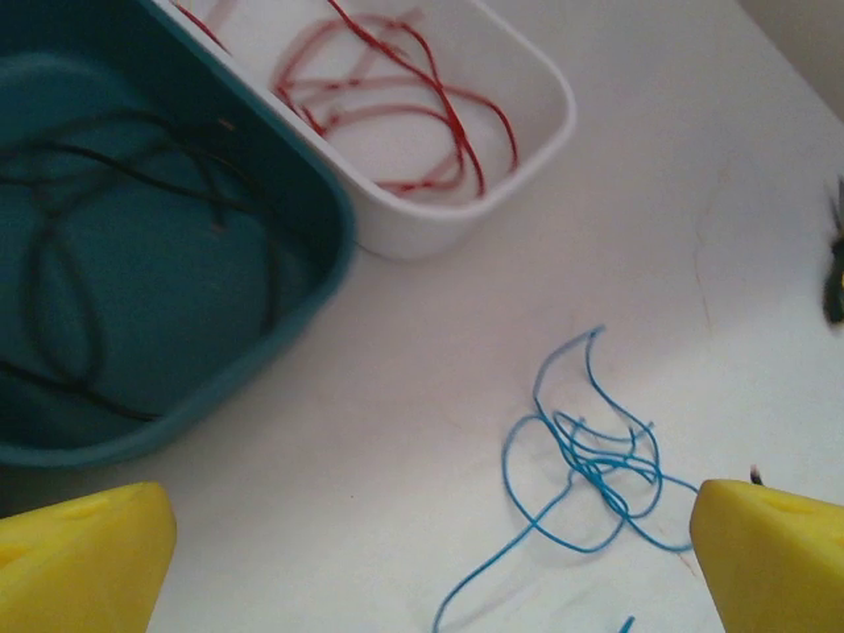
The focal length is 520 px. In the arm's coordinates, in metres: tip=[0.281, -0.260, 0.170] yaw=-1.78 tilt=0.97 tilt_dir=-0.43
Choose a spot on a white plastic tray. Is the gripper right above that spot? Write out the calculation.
White plastic tray: pixel (484, 58)
Spot straight below the gripper: (327, 555)
Error right in the image ~ 0.073 m
Error up in the image ~ 0.288 m
Image right, in the arm's axes = (cos(yaw), sin(yaw)) = (cos(-1.78), sin(-1.78)) = (-0.208, -0.978)
Image up, in the arm's axes = (-sin(yaw), cos(yaw)) = (0.978, -0.208)
Move = error right * image right + error up * image up = 0.073 * (-0.208, -0.978) + 0.288 * (0.978, -0.208) = (0.266, -0.131) m
New position = tip + move = (0.281, -0.260) + (0.266, -0.131) = (0.547, -0.391) m
Distance to move = sqrt(0.266**2 + (-0.131)**2) = 0.297 m
Lined up (within 0.02 m)? 0.297 >= 0.02, so no
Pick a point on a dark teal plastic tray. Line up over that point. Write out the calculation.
Dark teal plastic tray: pixel (180, 290)
Spot straight below the gripper: (327, 555)
Error right in the image ~ -0.082 m
Error up in the image ~ 0.117 m
Image right, in the arm's axes = (cos(yaw), sin(yaw)) = (cos(-1.78), sin(-1.78)) = (-0.208, -0.978)
Image up, in the arm's axes = (-sin(yaw), cos(yaw)) = (0.978, -0.208)
Move = error right * image right + error up * image up = -0.082 * (-0.208, -0.978) + 0.117 * (0.978, -0.208) = (0.131, 0.056) m
New position = tip + move = (0.281, -0.260) + (0.131, 0.056) = (0.412, -0.204) m
Distance to move = sqrt(0.131**2 + 0.056**2) = 0.142 m
Lined up to begin with (within 0.02 m)? 0.142 >= 0.02, so no
